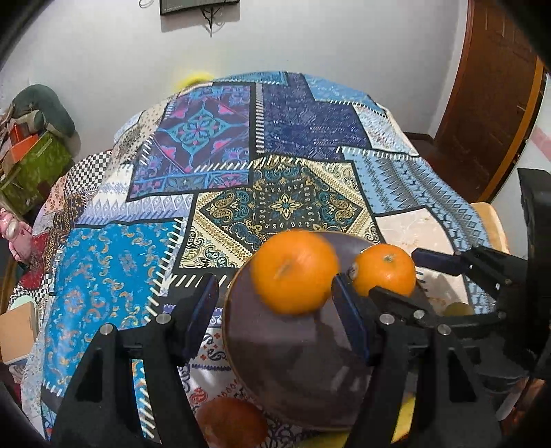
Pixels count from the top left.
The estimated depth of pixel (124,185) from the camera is 0.27 m.
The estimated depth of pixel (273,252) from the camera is 0.15 m.
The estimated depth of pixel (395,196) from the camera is 0.29 m.
